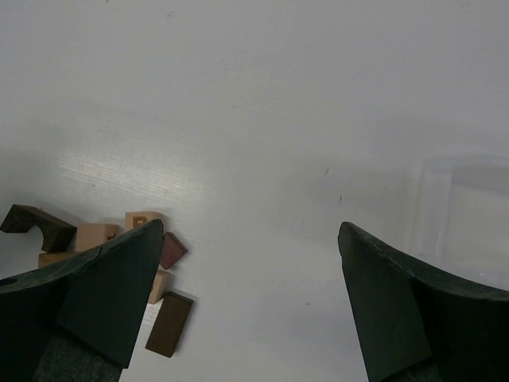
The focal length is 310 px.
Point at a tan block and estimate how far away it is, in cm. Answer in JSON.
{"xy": [135, 219], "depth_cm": 32.8}
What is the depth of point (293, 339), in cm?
34.1
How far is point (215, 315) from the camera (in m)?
0.343
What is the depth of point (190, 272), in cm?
34.8
